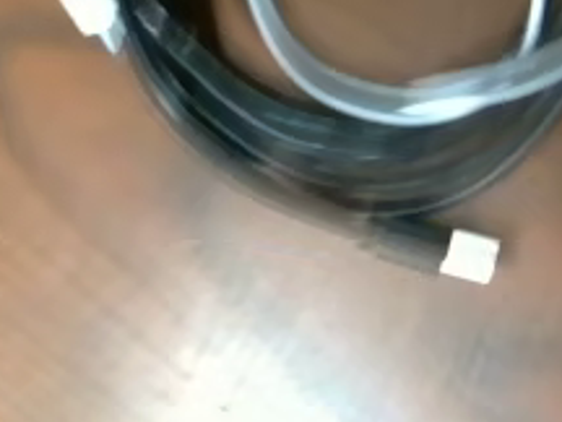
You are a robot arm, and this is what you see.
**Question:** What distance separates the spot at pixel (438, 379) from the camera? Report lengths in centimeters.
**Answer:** 24.1 centimeters.

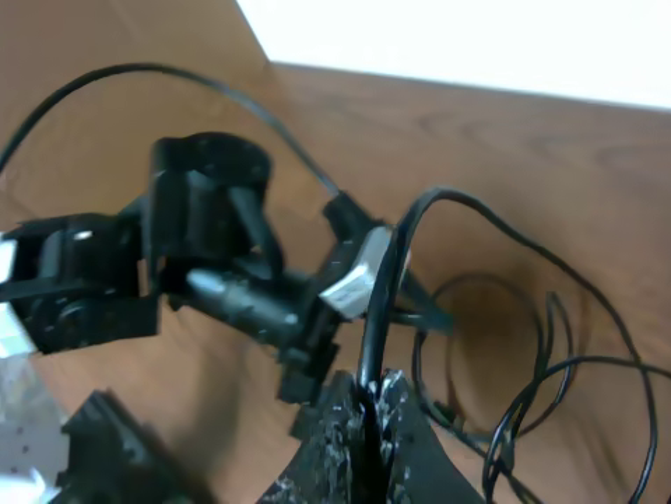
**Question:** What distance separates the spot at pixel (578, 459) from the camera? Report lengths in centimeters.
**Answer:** 40.8 centimeters.

